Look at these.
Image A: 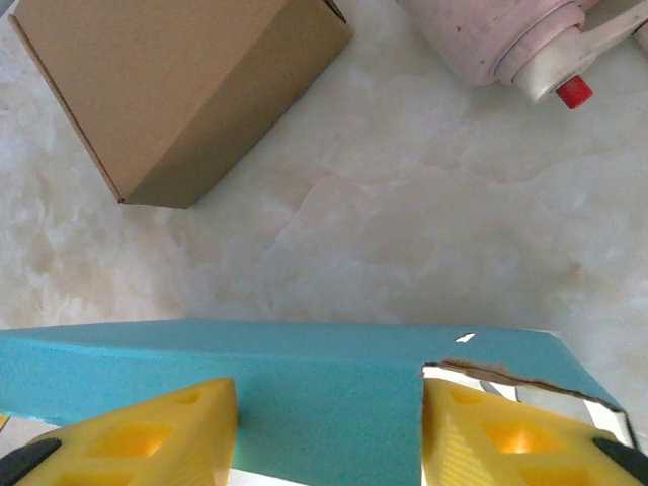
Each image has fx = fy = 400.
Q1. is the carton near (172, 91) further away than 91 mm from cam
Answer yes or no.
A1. yes

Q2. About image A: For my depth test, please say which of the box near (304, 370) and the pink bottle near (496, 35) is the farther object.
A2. the pink bottle

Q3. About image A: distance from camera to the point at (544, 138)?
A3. 177 mm

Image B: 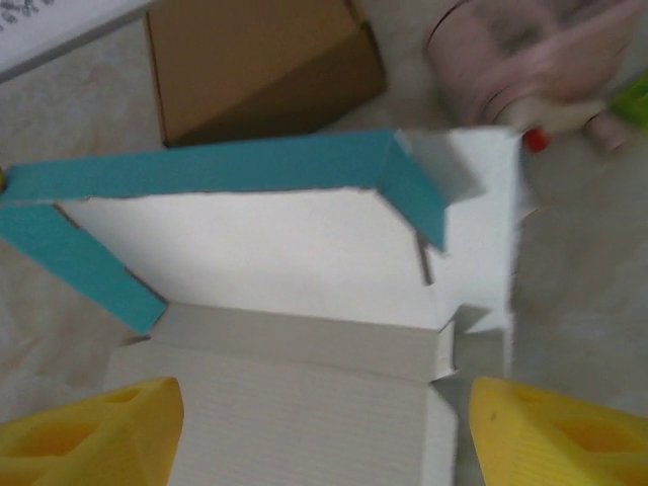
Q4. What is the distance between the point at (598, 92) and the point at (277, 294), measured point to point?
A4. 210 mm

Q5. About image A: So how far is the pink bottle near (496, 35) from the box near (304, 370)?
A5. 129 mm

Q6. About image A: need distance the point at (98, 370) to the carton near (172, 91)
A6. 140 mm

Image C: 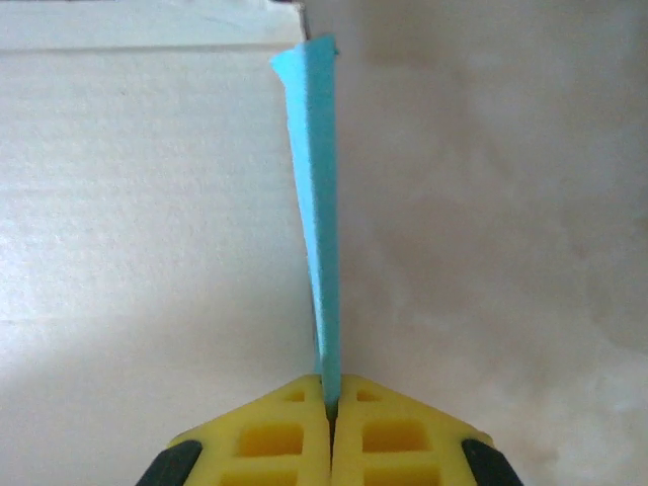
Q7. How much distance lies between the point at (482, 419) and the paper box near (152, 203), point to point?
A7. 127 mm

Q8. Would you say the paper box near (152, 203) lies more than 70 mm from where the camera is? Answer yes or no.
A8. yes

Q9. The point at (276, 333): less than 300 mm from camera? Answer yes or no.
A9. yes

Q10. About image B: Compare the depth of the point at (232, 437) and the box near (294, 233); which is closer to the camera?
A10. the box near (294, 233)

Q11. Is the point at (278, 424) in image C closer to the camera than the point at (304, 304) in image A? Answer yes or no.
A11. yes

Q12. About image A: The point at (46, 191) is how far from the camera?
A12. 333 mm

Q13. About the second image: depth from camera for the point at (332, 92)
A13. 264 mm

